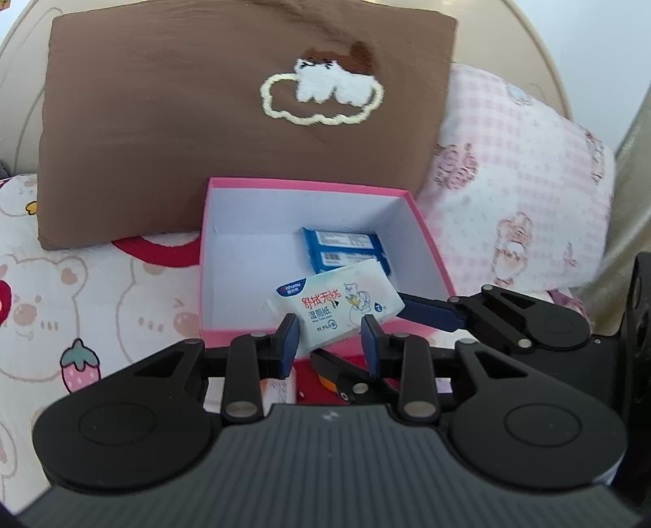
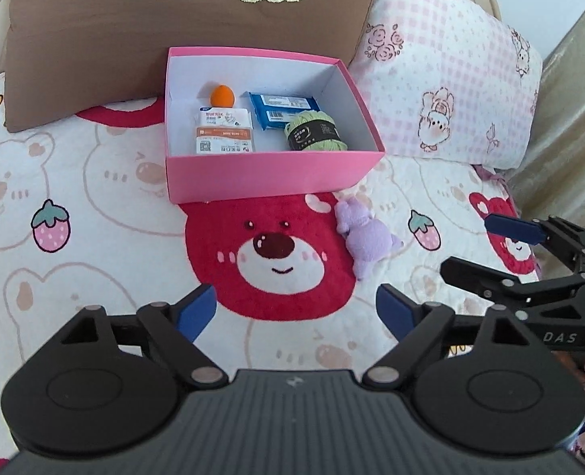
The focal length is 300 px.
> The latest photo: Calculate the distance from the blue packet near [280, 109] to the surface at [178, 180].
It's about 0.235 meters.
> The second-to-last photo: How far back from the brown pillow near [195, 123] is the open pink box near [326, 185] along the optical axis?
Roughly 0.087 meters farther from the camera.
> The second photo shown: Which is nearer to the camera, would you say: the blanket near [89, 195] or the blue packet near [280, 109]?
The blanket is in front.
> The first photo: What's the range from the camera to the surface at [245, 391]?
I'd estimate 0.068 meters.
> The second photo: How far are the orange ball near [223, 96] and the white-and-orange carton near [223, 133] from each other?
~0.076 meters
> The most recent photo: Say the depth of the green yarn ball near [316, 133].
0.413 meters from the camera.
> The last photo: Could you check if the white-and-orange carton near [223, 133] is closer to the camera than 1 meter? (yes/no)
yes
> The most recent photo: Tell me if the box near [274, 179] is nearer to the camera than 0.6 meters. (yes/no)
yes
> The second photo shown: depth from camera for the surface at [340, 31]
Around 0.408 meters.
